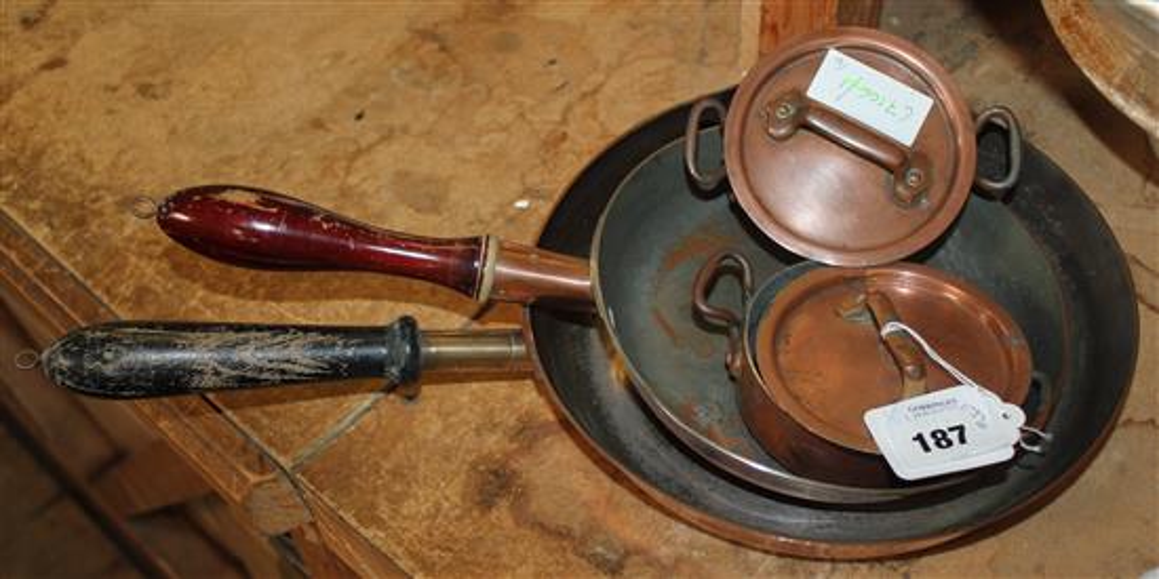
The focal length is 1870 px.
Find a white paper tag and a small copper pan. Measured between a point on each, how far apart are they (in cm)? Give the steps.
White paper tag: at (945, 432), depth ≈ 62.0 cm
Small copper pan: at (850, 356), depth ≈ 66.2 cm
Offset in the image plane ≈ 3.5 cm
Depth offset = 66.2 - 62.0 = 4.2 cm
Distance = sqrt(offset in the image plane^2 + depth offset^2) = sqrt(3.5^2 + 4.2^2) = 5.5 cm
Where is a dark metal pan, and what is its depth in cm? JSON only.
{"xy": [980, 251], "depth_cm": 72.0}
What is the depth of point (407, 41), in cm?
84.9
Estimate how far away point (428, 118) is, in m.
0.82
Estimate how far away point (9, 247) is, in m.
0.78
